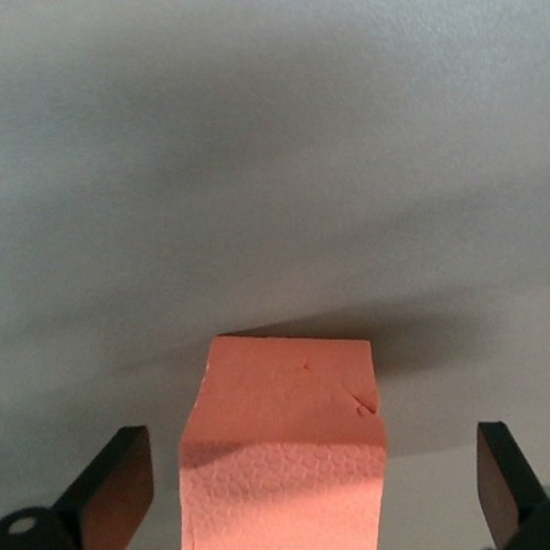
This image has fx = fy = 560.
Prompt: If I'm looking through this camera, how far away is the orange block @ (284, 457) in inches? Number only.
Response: 6

